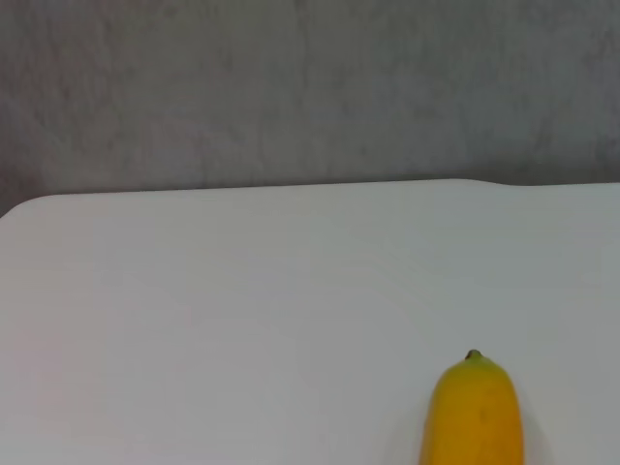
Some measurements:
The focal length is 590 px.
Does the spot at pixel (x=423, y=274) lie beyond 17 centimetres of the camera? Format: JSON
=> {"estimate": true}
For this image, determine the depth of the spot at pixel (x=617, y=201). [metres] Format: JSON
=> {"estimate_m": 0.446}
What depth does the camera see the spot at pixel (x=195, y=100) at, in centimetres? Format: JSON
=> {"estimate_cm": 49.8}
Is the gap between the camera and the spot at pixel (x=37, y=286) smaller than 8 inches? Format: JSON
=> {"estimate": false}
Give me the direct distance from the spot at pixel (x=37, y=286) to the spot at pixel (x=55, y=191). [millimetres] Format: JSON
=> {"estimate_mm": 176}
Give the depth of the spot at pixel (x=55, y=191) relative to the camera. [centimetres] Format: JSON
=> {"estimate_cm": 54.6}
